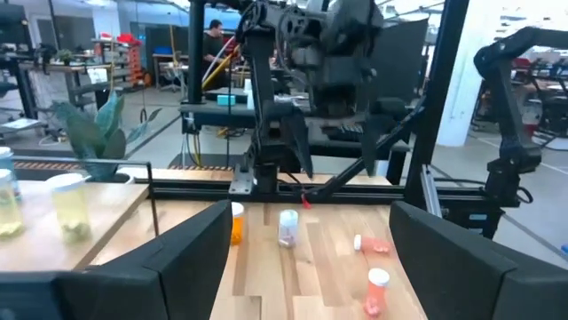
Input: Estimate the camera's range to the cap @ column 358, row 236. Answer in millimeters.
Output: 538 millimeters
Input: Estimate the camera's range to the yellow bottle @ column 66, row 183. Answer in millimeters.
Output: 249 millimeters
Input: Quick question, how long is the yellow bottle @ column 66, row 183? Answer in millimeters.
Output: 64 millimeters
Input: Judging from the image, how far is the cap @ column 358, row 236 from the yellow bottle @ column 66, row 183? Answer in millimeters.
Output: 453 millimeters
